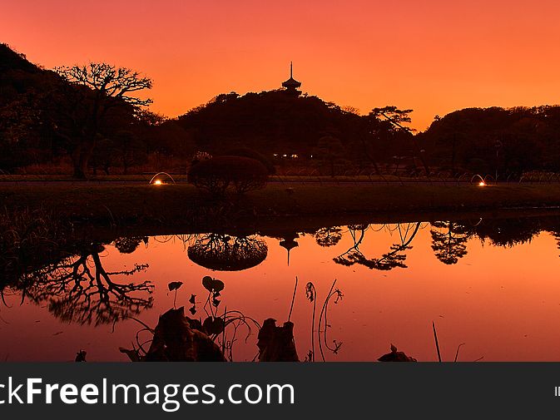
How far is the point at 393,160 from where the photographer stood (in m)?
54.7

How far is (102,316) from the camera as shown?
785 centimetres

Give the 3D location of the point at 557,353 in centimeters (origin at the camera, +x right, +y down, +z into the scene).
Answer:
(351, 182, 627)

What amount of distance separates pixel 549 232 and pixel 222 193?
494 inches

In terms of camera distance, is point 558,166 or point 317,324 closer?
point 317,324

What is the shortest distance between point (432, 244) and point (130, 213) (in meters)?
10.8

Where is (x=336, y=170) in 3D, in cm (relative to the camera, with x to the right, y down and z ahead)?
(472, -333, 4160)

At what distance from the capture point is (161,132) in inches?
1965

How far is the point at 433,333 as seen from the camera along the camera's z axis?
275 inches

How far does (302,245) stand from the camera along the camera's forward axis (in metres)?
14.3

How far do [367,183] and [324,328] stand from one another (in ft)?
79.8

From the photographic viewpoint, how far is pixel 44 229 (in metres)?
13.4

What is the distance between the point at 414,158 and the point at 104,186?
135 feet

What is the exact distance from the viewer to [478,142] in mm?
42167

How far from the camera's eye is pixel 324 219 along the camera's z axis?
20932mm

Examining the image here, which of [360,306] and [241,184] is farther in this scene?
[241,184]

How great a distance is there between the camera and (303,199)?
22.8 m

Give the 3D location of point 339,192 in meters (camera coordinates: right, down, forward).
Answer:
(2.97, -0.87, 24.71)

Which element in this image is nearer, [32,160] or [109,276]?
[109,276]

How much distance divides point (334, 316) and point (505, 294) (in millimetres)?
3687

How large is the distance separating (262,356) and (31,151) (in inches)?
1304

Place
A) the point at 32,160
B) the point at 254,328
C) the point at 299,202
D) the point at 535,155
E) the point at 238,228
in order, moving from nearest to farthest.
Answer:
the point at 254,328 → the point at 238,228 → the point at 299,202 → the point at 32,160 → the point at 535,155

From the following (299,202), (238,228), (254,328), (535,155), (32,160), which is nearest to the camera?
(254,328)
